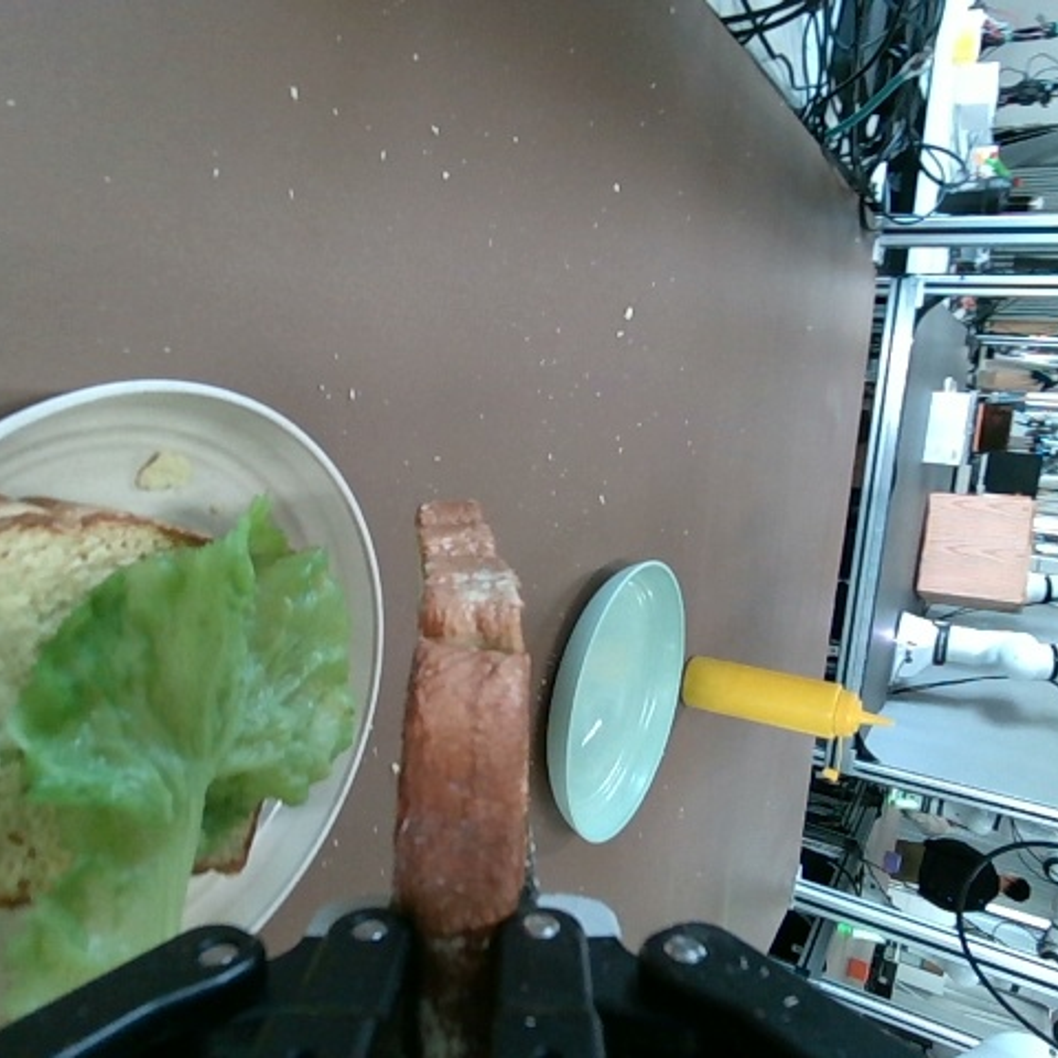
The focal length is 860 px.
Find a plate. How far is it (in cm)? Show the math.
Position in the image: (616, 695)
Opposite edges: (575, 827), (656, 564)
Span in pixels = sqrt((656 - 575)**2 + (827 - 564)**2) = 275 px
Actual span ~ 19.2 cm
Depth = focal length * actual span / span in pixels = 860 * 19.2 / 275 = 60.0 cm
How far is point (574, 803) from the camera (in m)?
0.581
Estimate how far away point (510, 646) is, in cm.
14.2
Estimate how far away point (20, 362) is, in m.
0.233
